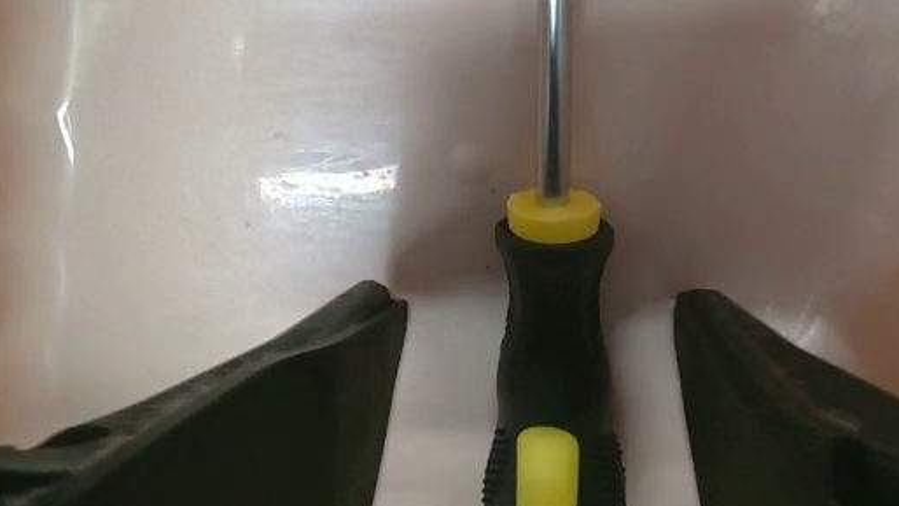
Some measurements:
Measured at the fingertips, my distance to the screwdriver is 1.3 inches.
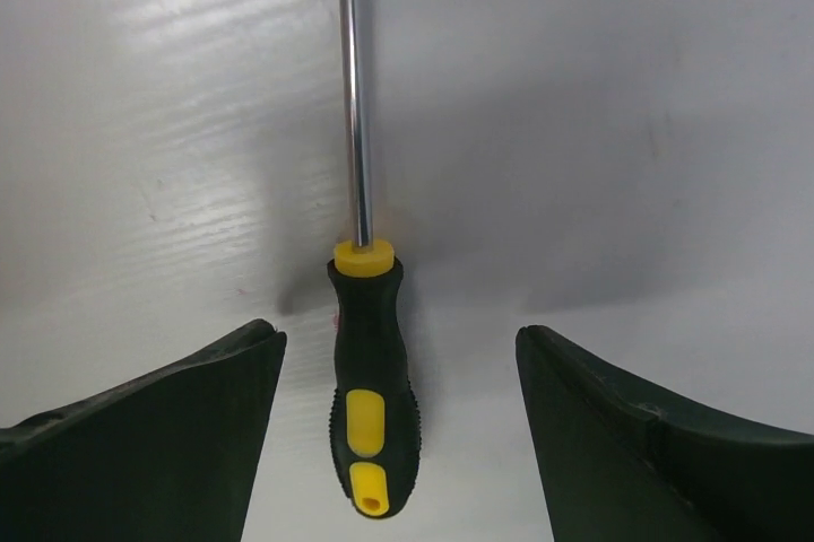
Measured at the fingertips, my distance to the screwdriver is 1.1 inches.
